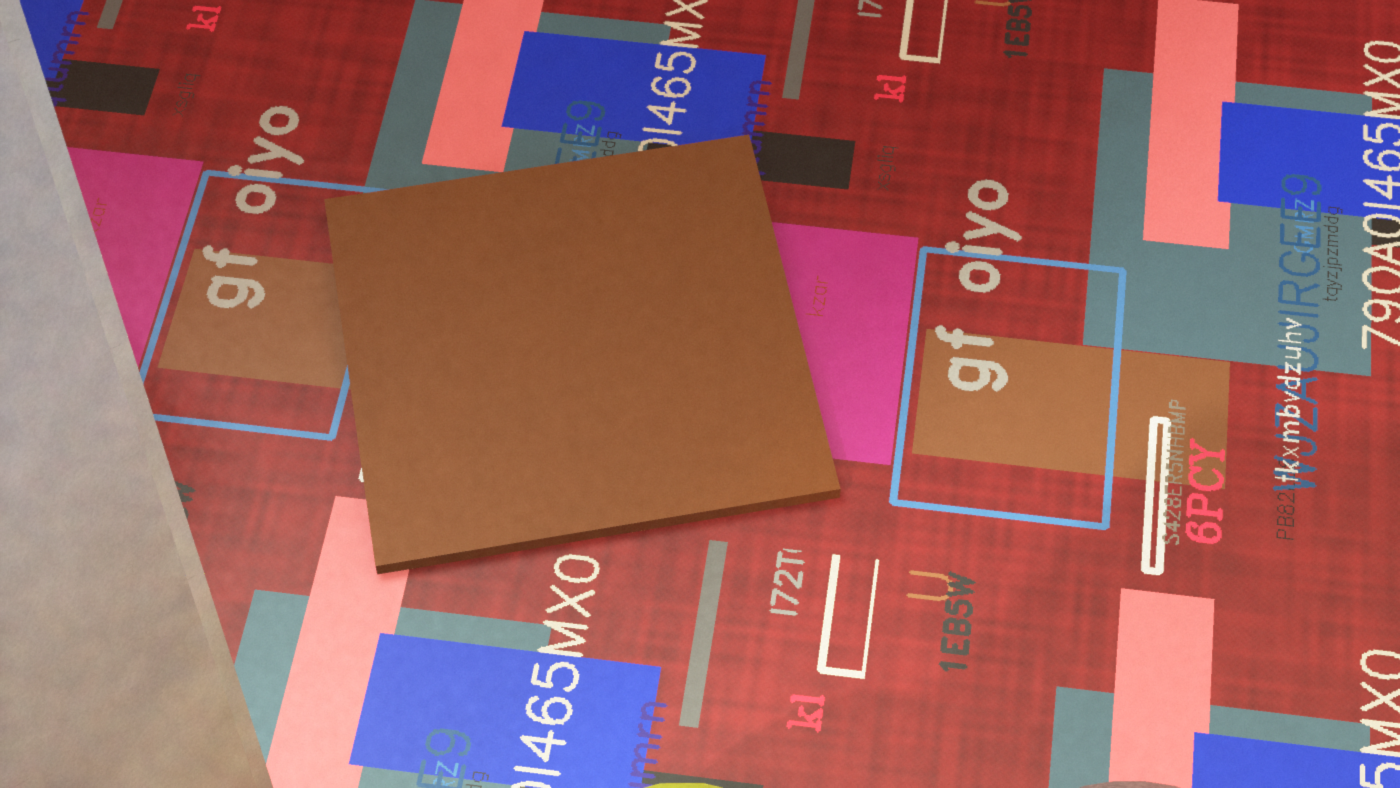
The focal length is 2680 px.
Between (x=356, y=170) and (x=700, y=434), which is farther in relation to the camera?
(x=356, y=170)

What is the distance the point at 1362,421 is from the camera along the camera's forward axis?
1.971 feet

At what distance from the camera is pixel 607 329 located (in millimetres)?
613

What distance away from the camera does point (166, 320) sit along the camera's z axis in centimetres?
62.0

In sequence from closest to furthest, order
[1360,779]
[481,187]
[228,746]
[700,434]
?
[228,746] → [1360,779] → [700,434] → [481,187]

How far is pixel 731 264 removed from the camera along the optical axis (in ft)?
2.043

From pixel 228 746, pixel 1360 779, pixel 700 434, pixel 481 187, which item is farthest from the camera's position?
pixel 481 187

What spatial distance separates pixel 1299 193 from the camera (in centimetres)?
63.8

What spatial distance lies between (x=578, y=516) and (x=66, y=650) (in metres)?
0.168

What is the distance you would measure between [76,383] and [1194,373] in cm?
29.4

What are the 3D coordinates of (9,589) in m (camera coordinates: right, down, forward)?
(-0.106, 0.030, 0.411)

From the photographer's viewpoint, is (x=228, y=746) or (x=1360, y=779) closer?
(x=228, y=746)

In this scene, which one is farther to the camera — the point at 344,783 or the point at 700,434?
the point at 700,434

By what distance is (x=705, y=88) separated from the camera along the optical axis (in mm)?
658

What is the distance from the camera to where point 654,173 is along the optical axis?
2.094ft

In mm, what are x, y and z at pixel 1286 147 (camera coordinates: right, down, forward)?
(141, -59, 646)

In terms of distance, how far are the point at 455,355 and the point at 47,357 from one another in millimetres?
224

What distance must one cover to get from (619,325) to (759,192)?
0.166 ft

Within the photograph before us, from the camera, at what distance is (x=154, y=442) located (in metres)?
0.433

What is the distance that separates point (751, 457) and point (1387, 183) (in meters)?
0.172

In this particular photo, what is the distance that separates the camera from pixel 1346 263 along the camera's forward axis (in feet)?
2.053

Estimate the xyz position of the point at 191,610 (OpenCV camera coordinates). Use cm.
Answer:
(-8.8, 3.8, 46.5)

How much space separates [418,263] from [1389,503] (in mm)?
227
